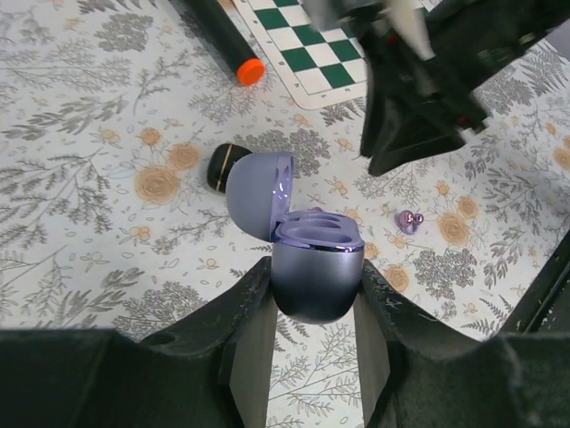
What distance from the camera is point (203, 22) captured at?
46.7 centimetres

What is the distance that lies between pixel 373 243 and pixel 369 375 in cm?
31.9

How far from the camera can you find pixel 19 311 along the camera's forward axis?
0.320m

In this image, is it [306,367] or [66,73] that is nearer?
[306,367]

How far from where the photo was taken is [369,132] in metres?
0.316

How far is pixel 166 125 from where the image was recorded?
1.385 feet

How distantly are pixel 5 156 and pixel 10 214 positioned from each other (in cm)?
5.8

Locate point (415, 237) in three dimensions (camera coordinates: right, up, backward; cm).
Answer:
(14.6, -2.6, -43.2)

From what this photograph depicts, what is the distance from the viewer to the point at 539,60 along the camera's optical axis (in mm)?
652

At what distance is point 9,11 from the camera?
1.444 feet

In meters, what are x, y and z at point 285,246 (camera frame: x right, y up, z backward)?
(0.001, -0.009, -0.109)

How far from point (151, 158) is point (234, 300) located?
333mm

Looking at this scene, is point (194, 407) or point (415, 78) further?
point (415, 78)

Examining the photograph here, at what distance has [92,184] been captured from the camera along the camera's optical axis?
14.83 inches

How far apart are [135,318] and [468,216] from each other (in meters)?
0.376

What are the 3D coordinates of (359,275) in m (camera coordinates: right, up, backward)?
(0.022, -0.018, -0.117)

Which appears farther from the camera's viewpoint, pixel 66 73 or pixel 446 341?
pixel 66 73

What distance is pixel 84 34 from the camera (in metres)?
0.449

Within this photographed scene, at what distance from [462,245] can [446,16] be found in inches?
11.29

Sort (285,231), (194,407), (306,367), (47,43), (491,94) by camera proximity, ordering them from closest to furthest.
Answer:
(194,407), (285,231), (306,367), (47,43), (491,94)

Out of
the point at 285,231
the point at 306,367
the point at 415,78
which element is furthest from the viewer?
the point at 306,367

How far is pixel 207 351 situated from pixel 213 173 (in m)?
0.333

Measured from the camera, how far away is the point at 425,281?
1.344 ft
